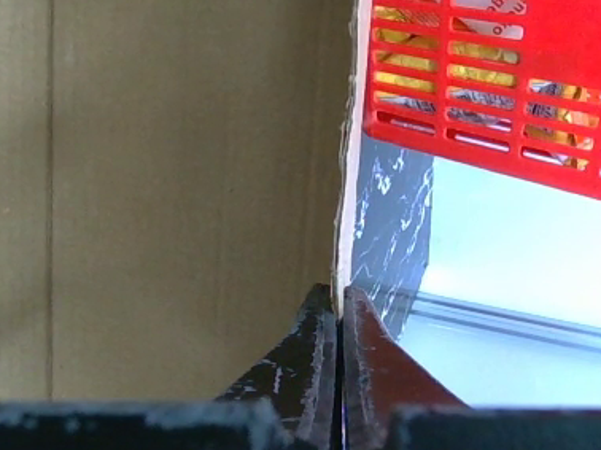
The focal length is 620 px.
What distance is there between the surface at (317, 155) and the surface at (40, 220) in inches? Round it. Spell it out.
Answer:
three inches
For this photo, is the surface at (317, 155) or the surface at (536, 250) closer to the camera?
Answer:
the surface at (317, 155)
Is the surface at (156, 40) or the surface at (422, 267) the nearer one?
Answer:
the surface at (156, 40)
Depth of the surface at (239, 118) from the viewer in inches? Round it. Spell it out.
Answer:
seven inches
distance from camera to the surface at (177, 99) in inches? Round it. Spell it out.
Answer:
seven inches
